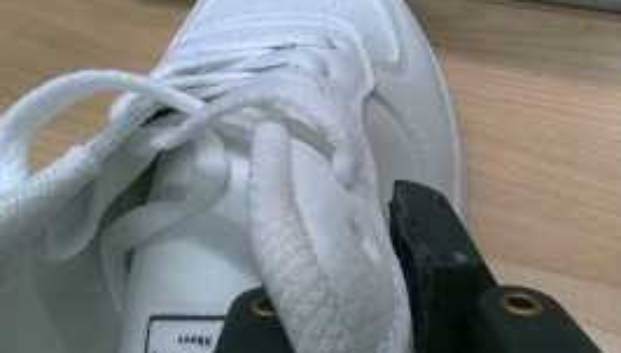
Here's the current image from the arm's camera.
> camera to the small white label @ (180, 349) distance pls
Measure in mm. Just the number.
94
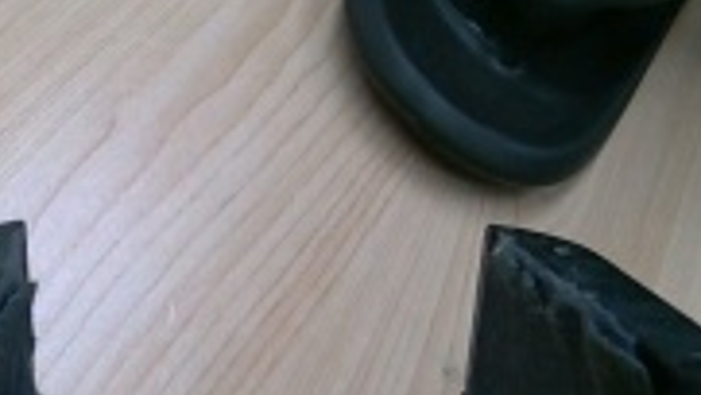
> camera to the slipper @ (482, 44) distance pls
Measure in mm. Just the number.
309
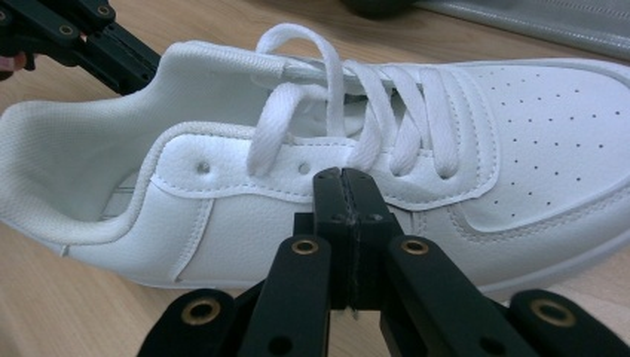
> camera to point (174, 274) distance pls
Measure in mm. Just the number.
130
